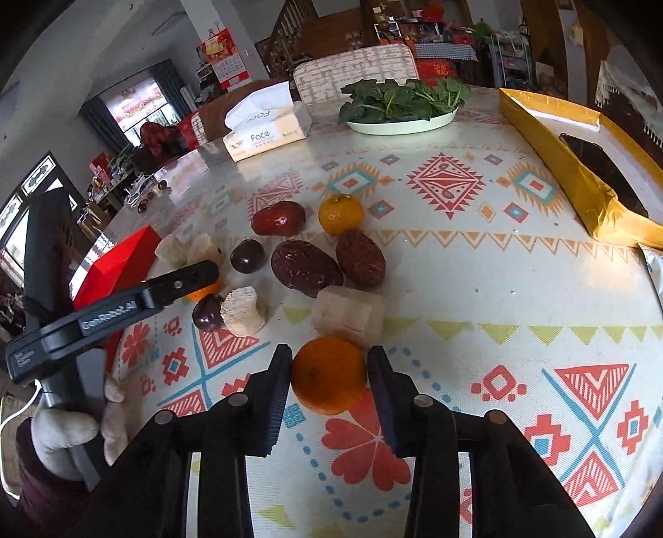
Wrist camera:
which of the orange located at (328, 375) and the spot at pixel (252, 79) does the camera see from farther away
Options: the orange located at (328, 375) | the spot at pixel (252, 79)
the spot at pixel (252, 79)
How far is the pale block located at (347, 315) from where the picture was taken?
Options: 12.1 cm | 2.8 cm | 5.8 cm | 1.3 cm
12.1 cm
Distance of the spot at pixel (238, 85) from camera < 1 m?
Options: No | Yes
No
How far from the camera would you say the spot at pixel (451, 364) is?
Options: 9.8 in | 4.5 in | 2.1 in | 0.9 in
4.5 in
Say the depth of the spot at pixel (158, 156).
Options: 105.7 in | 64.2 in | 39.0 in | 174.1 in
105.7 in
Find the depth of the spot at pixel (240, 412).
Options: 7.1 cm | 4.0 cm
7.1 cm
